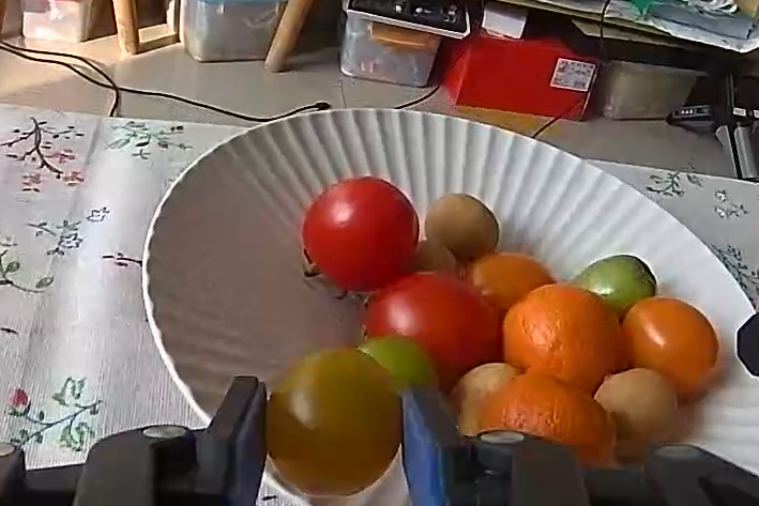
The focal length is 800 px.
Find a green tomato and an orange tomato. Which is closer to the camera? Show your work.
Green tomato: at (334, 413), depth ≈ 14.2 cm
Orange tomato: at (673, 341), depth ≈ 22.9 cm
Compare the depths: 14.2 < 22.9
Closer: green tomato
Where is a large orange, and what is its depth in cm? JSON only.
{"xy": [560, 332], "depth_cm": 22.8}
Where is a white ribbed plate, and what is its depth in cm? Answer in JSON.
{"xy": [233, 307], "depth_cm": 23.7}
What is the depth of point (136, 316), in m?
0.259
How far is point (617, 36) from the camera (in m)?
1.167
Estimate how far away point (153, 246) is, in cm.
22.8
